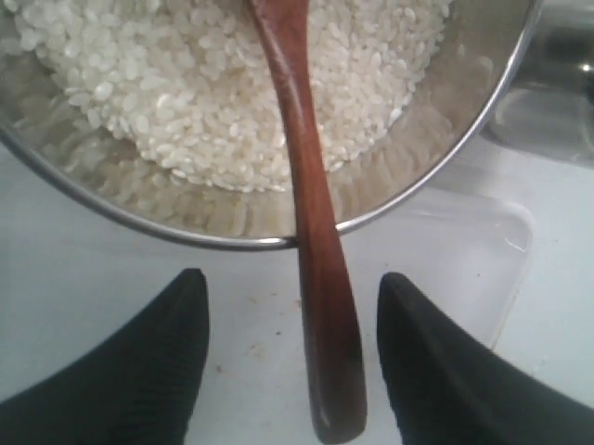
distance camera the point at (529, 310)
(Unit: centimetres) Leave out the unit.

29.7

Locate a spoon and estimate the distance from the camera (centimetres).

(310, 232), 10.4 cm

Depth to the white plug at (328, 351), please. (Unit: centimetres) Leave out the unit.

No white plug visible

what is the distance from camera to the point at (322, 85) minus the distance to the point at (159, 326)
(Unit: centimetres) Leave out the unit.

4.5

